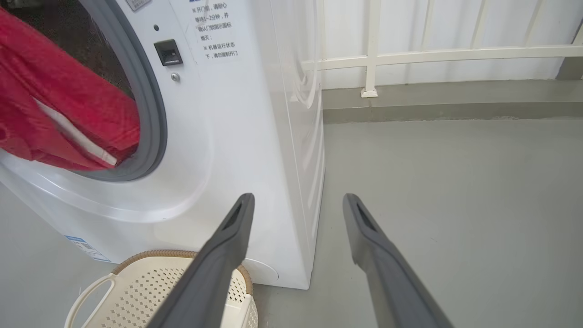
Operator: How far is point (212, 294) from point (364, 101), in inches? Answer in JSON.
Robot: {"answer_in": 45.0}
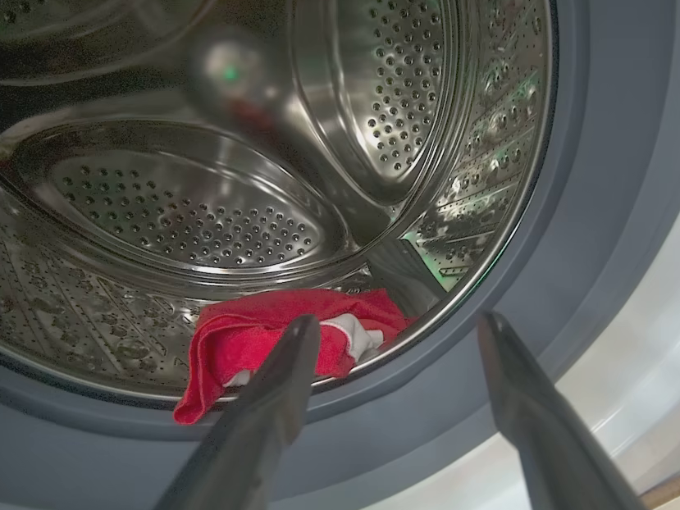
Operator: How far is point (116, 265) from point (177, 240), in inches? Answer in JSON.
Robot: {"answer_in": 2.7}
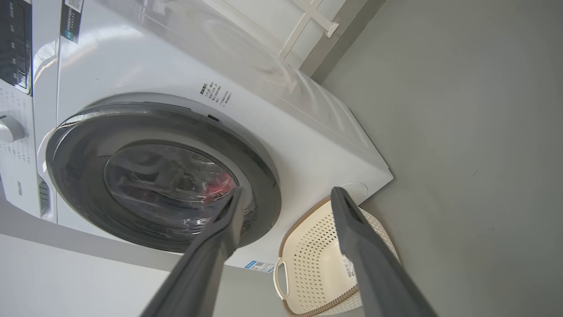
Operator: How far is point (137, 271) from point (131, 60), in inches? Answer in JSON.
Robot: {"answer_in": 77.7}
